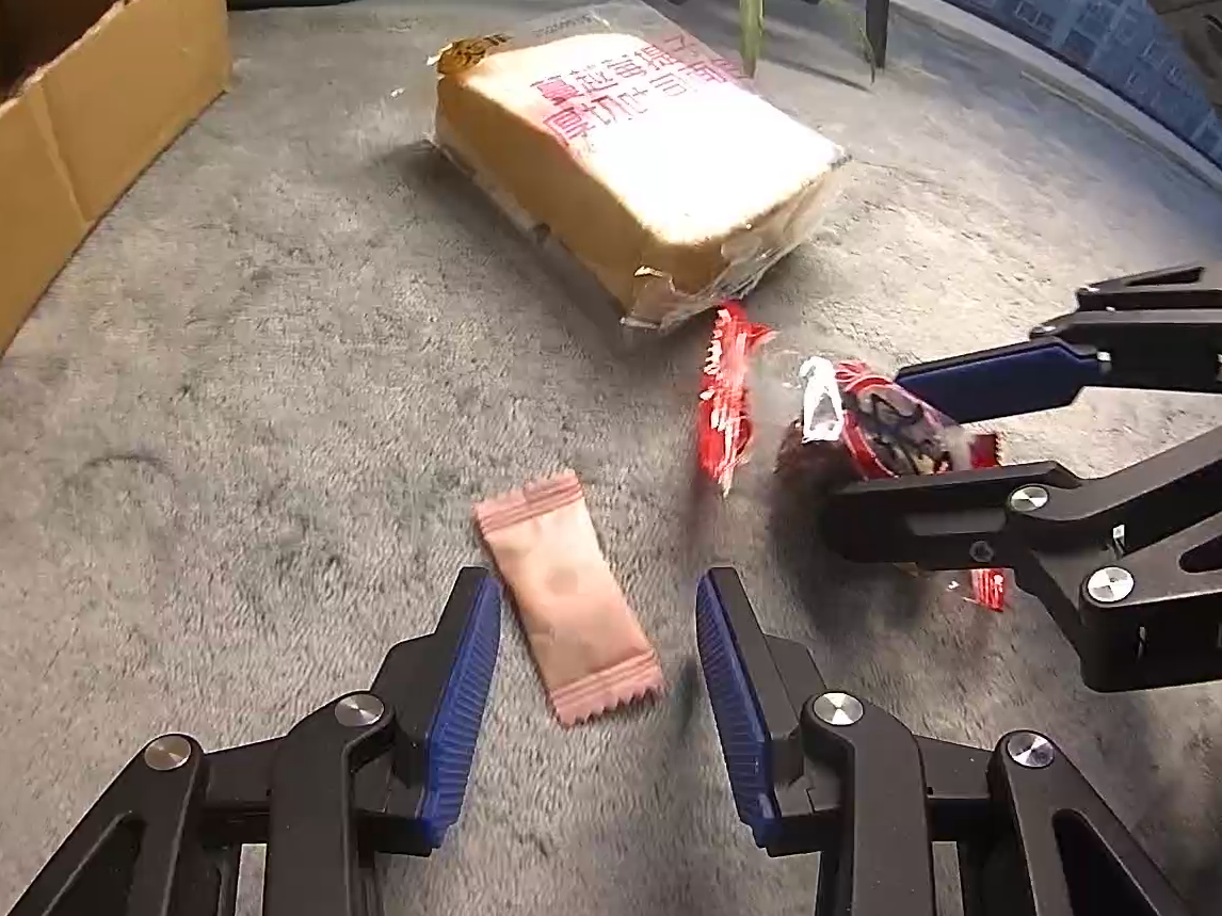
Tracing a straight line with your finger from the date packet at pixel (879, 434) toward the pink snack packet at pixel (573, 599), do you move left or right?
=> left
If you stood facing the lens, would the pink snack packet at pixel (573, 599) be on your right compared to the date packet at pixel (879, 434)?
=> yes
